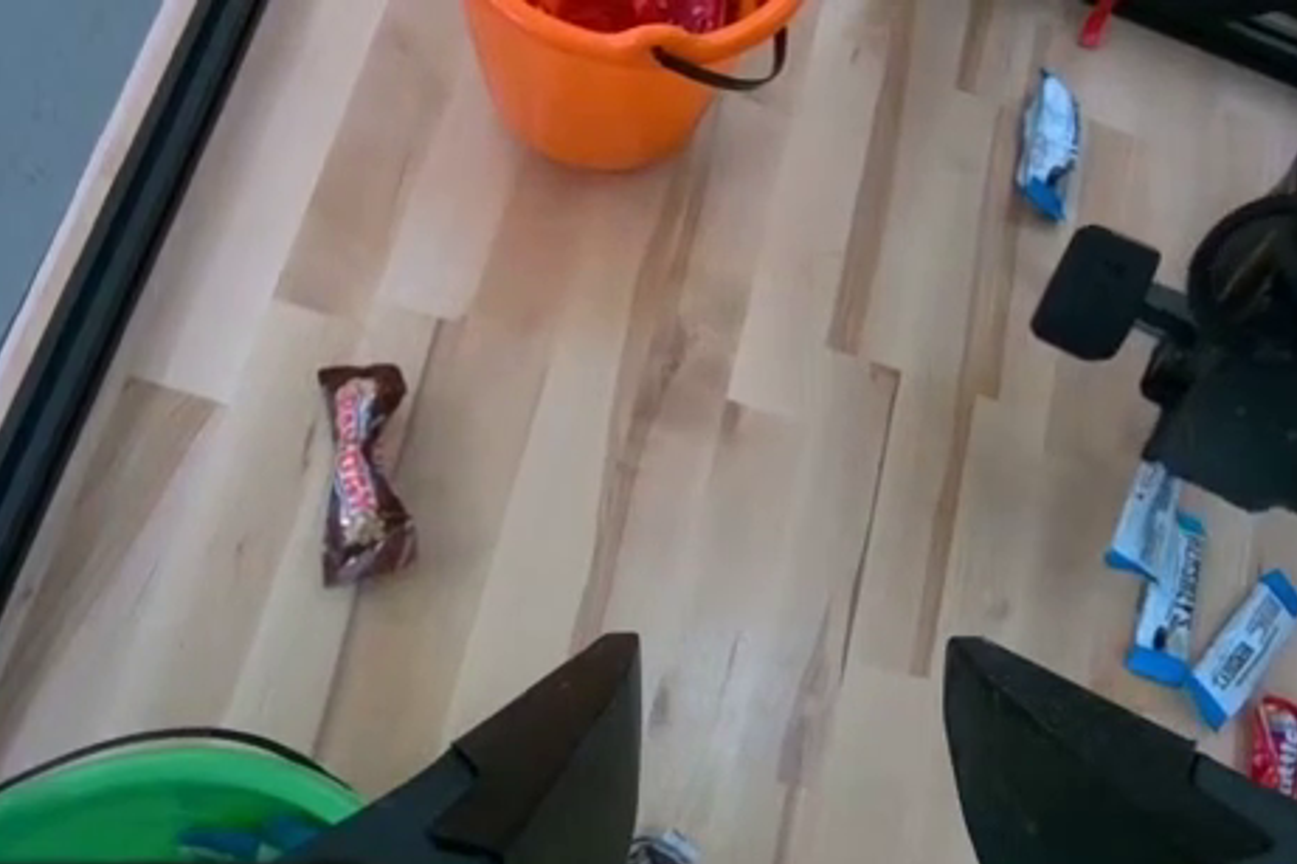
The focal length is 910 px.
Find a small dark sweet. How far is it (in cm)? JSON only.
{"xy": [372, 533], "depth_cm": 38.8}
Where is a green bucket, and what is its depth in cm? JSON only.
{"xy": [108, 803], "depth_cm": 26.8}
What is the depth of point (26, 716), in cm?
36.5
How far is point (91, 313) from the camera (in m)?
0.385
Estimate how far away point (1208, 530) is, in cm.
50.2
